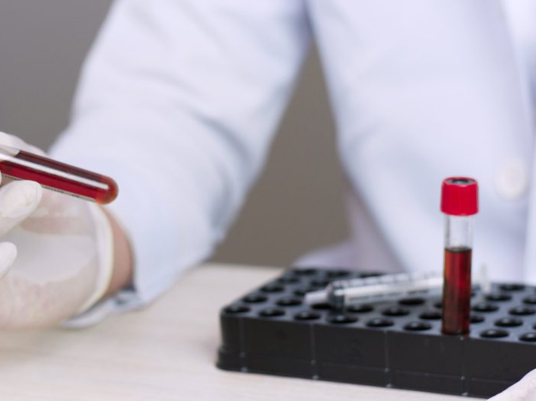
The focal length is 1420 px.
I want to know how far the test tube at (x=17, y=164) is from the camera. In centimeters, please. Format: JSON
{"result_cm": 74.3}
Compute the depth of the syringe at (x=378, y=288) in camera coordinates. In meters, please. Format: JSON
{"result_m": 0.789}
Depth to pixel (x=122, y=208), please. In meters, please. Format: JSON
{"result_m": 0.917}
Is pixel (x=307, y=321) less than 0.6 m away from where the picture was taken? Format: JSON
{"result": false}
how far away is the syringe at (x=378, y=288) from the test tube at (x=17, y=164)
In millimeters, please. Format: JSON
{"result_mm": 212}
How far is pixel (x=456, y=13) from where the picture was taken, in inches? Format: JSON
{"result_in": 38.9}
